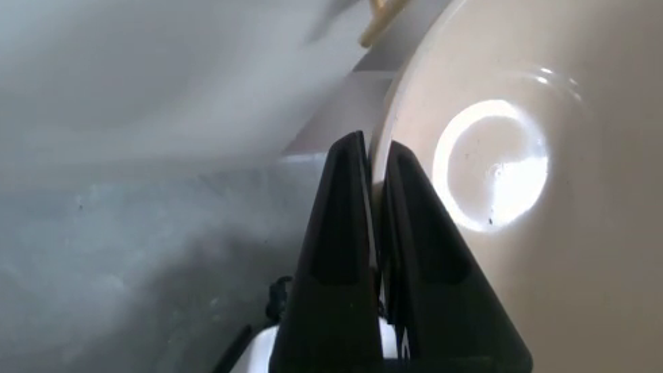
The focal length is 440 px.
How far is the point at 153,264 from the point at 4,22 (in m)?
0.544

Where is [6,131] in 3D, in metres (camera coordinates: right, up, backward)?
(-0.286, 0.048, -0.389)

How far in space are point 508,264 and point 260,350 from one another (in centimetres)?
42.8

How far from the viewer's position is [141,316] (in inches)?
27.80

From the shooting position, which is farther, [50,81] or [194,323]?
[194,323]

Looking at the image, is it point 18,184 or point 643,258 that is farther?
point 18,184

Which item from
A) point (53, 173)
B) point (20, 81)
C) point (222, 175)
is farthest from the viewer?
point (222, 175)

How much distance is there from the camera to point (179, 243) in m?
0.748

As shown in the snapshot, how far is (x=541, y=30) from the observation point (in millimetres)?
147

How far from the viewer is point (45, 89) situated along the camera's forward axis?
0.328 meters

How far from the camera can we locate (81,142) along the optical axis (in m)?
0.459

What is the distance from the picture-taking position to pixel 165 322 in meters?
0.718

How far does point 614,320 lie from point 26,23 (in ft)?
1.045

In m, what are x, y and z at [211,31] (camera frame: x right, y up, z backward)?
(-0.080, 0.104, -0.294)

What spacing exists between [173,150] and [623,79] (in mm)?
499

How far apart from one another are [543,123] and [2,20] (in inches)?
11.04

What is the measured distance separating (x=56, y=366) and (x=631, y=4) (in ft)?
2.565

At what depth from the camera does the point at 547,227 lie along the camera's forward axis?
17.4 cm

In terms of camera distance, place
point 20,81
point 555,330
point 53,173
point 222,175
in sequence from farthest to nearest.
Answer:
1. point 222,175
2. point 53,173
3. point 20,81
4. point 555,330

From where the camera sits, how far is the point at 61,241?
681mm

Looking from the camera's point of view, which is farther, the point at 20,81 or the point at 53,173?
the point at 53,173

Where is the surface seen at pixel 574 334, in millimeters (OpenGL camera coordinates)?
(87, -53, -157)

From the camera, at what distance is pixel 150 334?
0.707m
